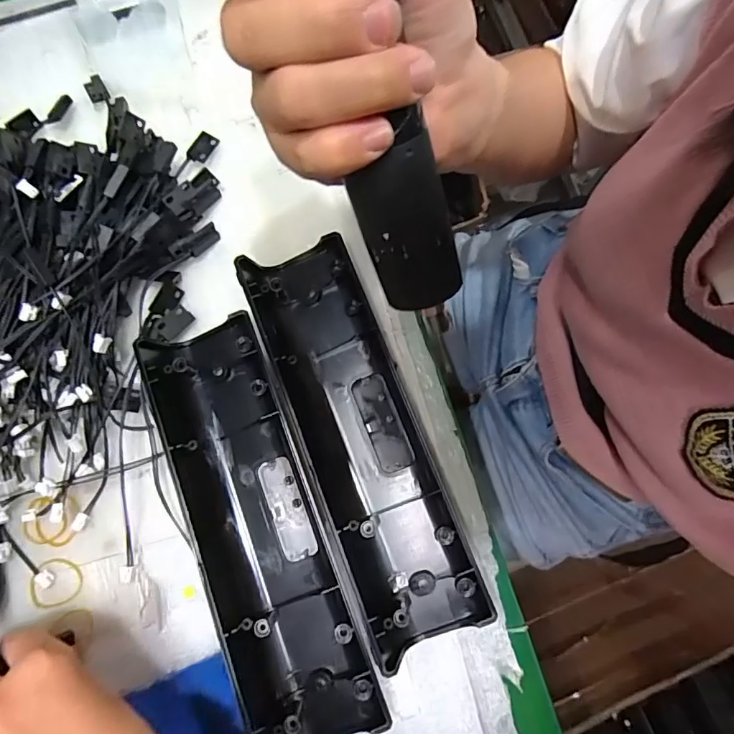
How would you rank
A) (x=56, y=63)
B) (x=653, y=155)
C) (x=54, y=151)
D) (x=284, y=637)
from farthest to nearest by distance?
(x=56, y=63) → (x=54, y=151) → (x=284, y=637) → (x=653, y=155)

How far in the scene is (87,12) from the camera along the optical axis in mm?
377

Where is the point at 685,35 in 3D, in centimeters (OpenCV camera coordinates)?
(15.2, -15.8, 22.7)

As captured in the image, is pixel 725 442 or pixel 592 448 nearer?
pixel 725 442

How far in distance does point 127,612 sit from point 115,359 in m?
0.155

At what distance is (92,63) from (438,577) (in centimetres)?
43.9

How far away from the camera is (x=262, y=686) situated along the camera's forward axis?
0.273 m

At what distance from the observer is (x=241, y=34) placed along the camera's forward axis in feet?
0.445

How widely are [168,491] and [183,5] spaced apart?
1.210ft

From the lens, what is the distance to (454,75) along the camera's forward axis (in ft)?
0.576

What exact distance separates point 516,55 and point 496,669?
386 mm

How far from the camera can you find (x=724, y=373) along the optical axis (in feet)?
0.715

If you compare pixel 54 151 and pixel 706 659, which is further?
pixel 706 659

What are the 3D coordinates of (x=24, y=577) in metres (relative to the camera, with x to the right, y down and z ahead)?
(-0.207, 0.127, 0.289)

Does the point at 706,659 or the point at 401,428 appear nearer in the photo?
the point at 401,428

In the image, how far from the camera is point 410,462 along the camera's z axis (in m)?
0.295

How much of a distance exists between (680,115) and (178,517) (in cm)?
34.7

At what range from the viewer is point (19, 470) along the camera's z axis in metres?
0.294

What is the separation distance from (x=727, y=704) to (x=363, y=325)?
1031 millimetres

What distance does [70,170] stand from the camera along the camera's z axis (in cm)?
31.3

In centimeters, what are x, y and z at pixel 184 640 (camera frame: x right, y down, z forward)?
(-10.7, 16.1, 28.1)

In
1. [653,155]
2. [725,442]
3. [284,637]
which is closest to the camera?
[725,442]

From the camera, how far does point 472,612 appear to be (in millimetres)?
268
